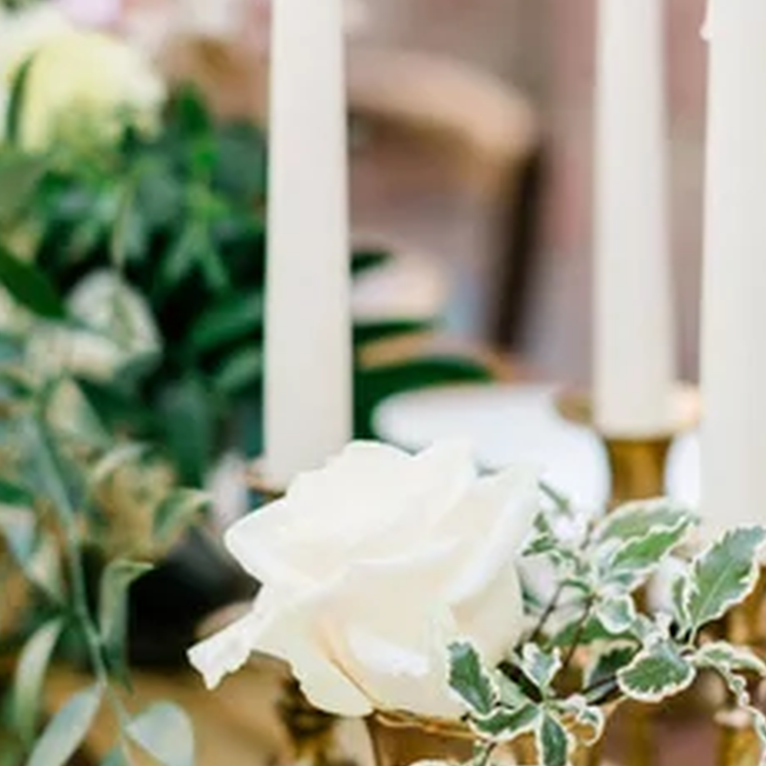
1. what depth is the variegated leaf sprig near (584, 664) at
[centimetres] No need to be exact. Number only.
100
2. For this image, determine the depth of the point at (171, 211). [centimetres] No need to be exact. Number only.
126
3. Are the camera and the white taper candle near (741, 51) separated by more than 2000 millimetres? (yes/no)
no
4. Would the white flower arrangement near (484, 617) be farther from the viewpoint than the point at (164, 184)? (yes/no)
no
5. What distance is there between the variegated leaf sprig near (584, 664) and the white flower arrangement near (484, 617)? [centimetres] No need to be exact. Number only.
5
